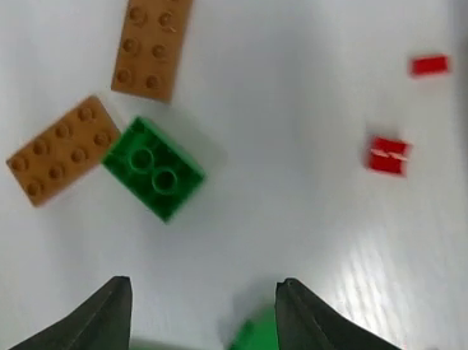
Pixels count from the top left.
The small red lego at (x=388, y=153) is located 13.5cm from the end effector's fingertips.
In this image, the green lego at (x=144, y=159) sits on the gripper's left.
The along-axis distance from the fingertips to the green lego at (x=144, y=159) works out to 10.9cm.
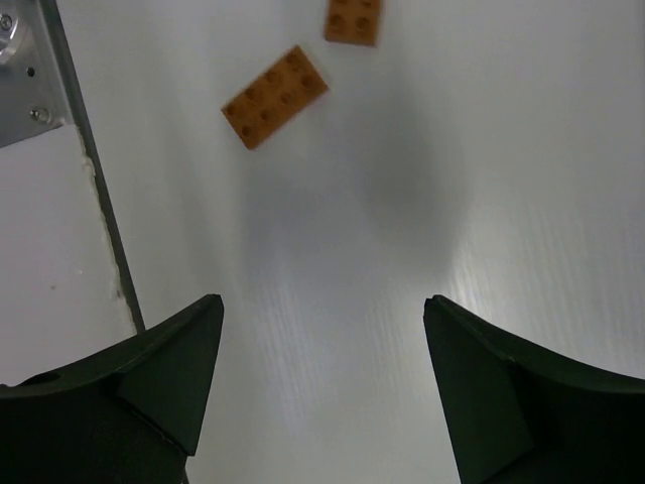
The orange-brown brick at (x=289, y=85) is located 15.6cm from the end effector's fingertips.
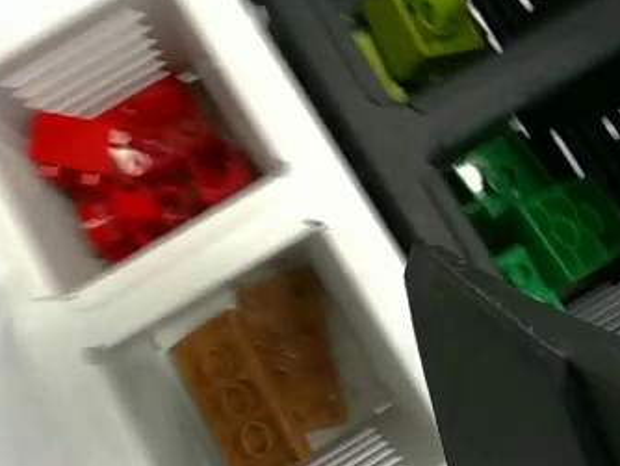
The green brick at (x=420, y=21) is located 16.8cm from the end effector's fingertips.
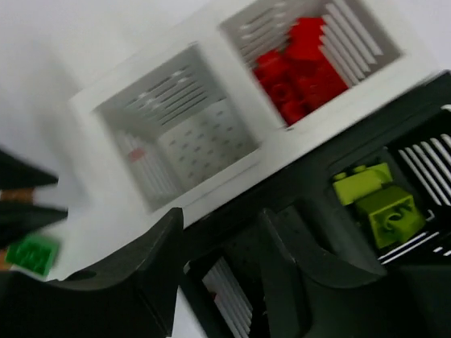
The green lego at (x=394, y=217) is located 14.1cm from the end effector's fingertips.
